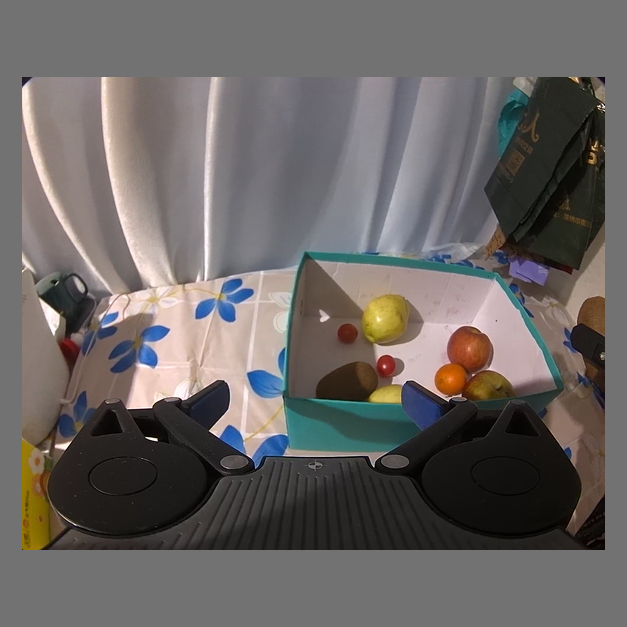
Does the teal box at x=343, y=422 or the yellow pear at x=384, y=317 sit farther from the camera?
The yellow pear

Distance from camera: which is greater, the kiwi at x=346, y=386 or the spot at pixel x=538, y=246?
The spot at pixel x=538, y=246

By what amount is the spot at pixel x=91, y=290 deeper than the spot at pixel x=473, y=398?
14.6 cm

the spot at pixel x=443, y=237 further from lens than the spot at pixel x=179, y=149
Yes

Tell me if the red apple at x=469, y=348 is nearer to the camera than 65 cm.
Yes

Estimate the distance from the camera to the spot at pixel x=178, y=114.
25.4 cm

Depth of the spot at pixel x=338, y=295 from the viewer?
37.3 cm

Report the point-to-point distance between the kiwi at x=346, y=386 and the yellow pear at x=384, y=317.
10.6 cm

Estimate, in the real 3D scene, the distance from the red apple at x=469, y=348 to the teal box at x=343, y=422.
20.5 cm

